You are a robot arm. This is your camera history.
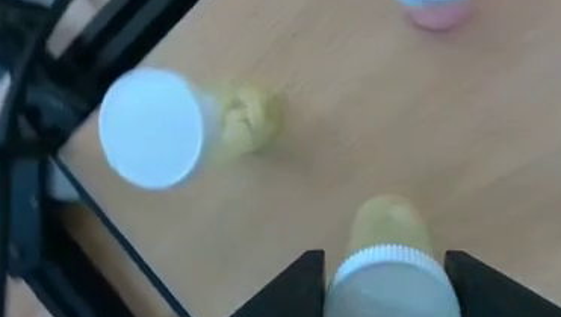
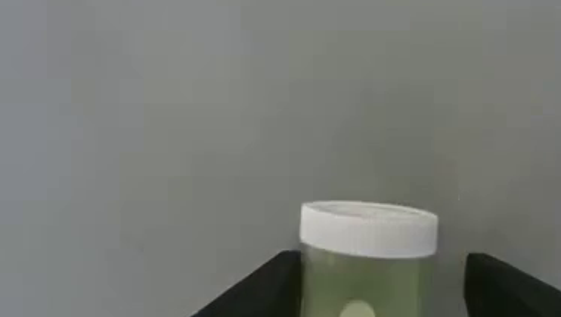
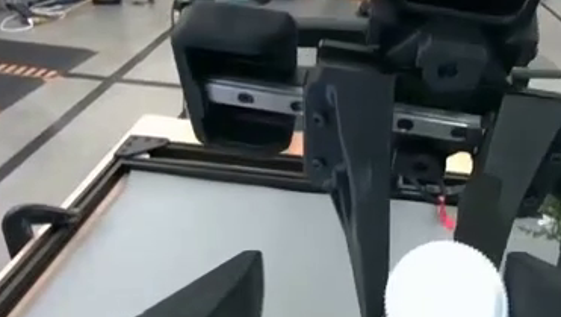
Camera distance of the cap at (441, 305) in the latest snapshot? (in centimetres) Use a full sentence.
From the look of it, the cap at (441, 305) in the latest snapshot is 10 centimeters from the camera.
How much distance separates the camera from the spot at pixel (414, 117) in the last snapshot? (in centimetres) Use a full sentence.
The camera is separated from the spot at pixel (414, 117) in the last snapshot by 17 centimeters.
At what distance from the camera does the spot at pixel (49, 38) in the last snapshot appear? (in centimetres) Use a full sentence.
The spot at pixel (49, 38) in the last snapshot is at a depth of 343 centimeters.
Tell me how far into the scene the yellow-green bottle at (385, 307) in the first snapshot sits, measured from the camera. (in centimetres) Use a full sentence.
The photo places the yellow-green bottle at (385, 307) in the first snapshot at a depth of 9 centimeters.
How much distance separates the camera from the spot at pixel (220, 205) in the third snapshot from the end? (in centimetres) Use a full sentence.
The estimated depth of the spot at pixel (220, 205) in the third snapshot from the end from the camera is 18 centimeters.
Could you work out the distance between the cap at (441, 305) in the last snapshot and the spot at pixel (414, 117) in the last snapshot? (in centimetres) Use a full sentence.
The straight-line distance between the cap at (441, 305) in the last snapshot and the spot at pixel (414, 117) in the last snapshot is 9 centimeters.
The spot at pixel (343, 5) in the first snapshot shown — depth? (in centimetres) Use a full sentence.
The spot at pixel (343, 5) in the first snapshot shown has a depth from the camera of 16 centimeters.
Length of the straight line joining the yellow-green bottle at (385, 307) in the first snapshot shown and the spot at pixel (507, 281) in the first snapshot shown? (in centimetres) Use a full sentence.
The Euclidean distance from the yellow-green bottle at (385, 307) in the first snapshot shown to the spot at pixel (507, 281) in the first snapshot shown measures 2 centimeters.
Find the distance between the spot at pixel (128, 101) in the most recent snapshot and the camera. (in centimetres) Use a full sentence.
Measured from the camera, the spot at pixel (128, 101) in the most recent snapshot is 272 centimeters away.
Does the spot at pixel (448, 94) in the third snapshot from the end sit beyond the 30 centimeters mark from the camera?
no
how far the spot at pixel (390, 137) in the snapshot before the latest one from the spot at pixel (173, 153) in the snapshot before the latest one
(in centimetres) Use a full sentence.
Going straight from the spot at pixel (390, 137) in the snapshot before the latest one to the spot at pixel (173, 153) in the snapshot before the latest one covers 5 centimeters.
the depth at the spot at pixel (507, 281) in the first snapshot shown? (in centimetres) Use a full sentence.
The scene depth at the spot at pixel (507, 281) in the first snapshot shown is 8 centimeters.
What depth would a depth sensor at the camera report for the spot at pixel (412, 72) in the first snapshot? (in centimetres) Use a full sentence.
The spot at pixel (412, 72) in the first snapshot lies at roughly 15 centimeters from the camera.
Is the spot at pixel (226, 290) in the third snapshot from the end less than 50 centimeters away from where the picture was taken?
yes
